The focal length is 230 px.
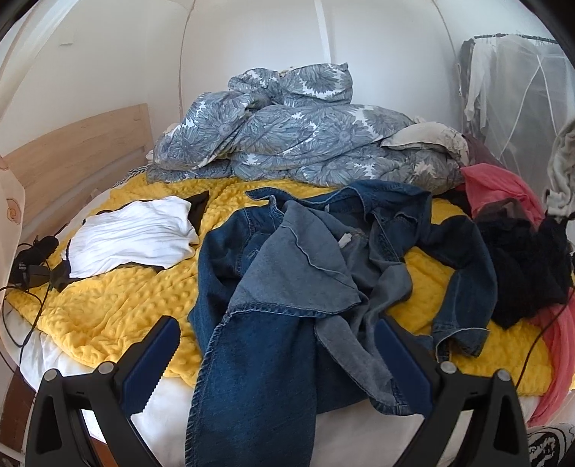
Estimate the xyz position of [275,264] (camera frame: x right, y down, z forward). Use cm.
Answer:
(-1.4, 3.5, 26.9)

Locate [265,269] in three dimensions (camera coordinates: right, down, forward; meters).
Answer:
(-0.025, 0.041, 0.259)

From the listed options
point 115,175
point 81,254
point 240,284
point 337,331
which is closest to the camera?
point 337,331

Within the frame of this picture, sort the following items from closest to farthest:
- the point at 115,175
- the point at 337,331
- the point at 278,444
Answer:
the point at 278,444
the point at 337,331
the point at 115,175

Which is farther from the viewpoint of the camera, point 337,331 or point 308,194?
point 308,194

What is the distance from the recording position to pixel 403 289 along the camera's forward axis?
0.279 metres

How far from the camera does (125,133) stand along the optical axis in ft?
3.449

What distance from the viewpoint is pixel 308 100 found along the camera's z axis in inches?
25.27

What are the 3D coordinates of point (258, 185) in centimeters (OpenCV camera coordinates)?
(-9.0, -15.0, 70.7)

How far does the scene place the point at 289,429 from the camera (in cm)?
15.3

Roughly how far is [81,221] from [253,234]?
0.676m

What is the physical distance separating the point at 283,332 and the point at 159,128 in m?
1.602

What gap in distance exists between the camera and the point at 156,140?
133.3 centimetres

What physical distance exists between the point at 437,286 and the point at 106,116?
1514mm

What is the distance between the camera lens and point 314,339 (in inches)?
8.84

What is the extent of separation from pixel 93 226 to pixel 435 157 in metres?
0.951

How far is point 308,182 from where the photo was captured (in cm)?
67.8

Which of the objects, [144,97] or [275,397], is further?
[144,97]

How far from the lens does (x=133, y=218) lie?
43.0 centimetres

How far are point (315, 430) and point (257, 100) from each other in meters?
0.706

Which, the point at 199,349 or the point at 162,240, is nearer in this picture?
the point at 199,349

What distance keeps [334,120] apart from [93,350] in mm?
699

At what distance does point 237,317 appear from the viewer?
0.238m
